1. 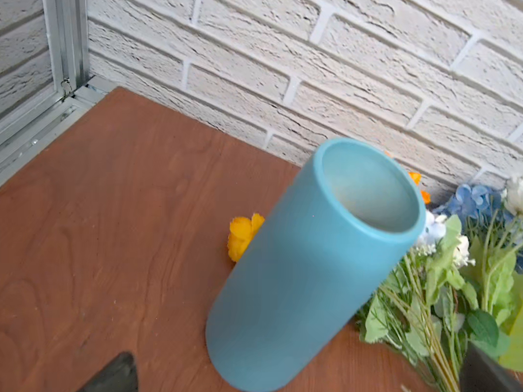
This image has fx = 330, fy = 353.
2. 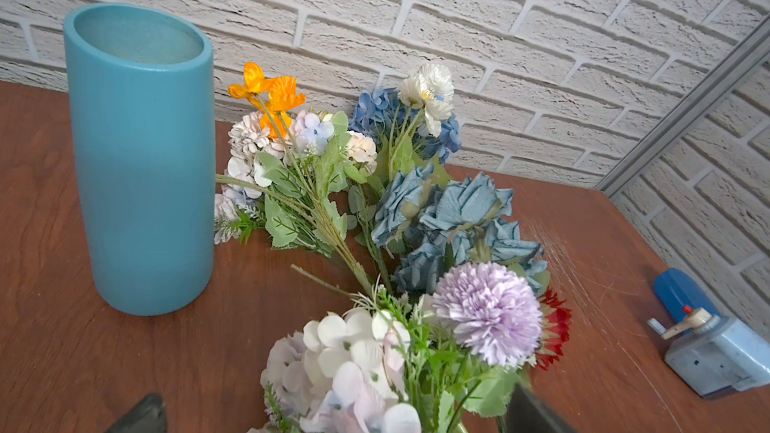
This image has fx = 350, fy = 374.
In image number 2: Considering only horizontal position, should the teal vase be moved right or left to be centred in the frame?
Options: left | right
right
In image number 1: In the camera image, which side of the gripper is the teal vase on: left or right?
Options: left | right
right
